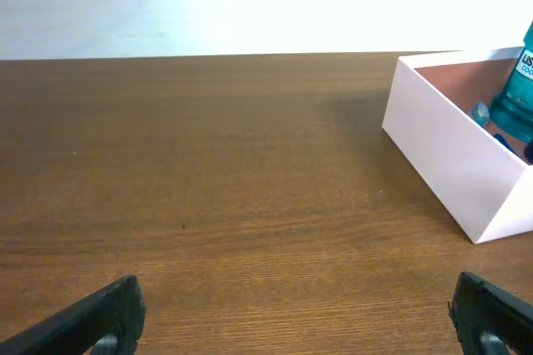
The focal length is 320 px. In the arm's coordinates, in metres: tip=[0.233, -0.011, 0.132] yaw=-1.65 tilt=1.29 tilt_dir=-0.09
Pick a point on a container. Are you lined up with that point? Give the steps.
Container: at (448, 169)
Where the gripper would land if lowered vertically: below the picture
Offset right in the picture ~ 0.143 m
Offset up in the picture ~ 0.181 m
Picture right, in the arm's axes = (cos(yaw), sin(yaw)) = (cos(-1.65), sin(-1.65)) = (-0.079, -0.997)
Picture up, in the arm's axes = (-sin(yaw), cos(yaw)) = (0.997, -0.079)
Move = offset right * picture right + offset up * picture up = 0.143 * (-0.079, -0.997) + 0.181 * (0.997, -0.079) = (0.169, -0.157) m
New position = tip + move = (0.233, -0.011) + (0.169, -0.157) = (0.402, -0.168) m
Distance to move = sqrt(0.169**2 + (-0.157)**2) = 0.231 m
Lined up (within 0.02 m)? 0.231 >= 0.02, so no
